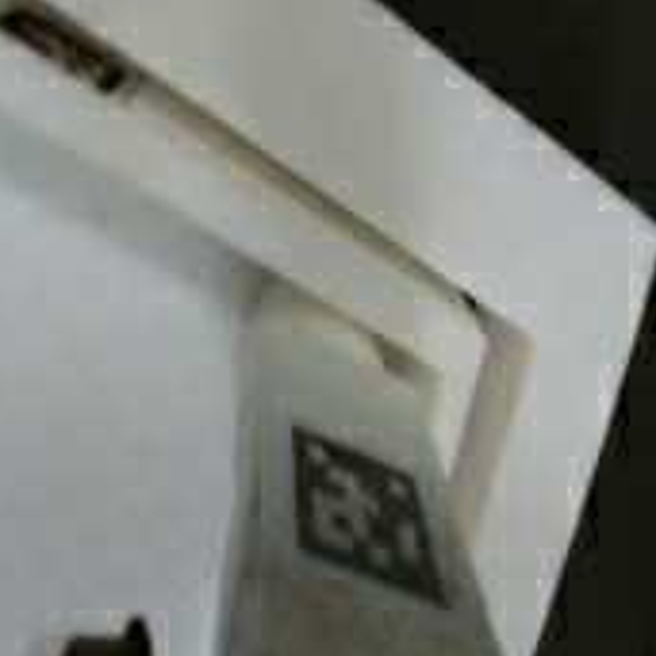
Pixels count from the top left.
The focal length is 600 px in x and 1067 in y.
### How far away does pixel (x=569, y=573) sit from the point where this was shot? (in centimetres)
It's roughly 16 centimetres from the lens.

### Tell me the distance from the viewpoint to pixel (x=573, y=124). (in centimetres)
About 14 centimetres from the camera.

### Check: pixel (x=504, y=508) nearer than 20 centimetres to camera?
Yes.

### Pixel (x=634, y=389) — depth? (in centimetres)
Approximately 15 centimetres.

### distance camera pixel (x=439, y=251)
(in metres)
It's about 0.11 metres away.

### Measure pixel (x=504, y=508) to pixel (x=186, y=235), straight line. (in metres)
approx 0.08 metres

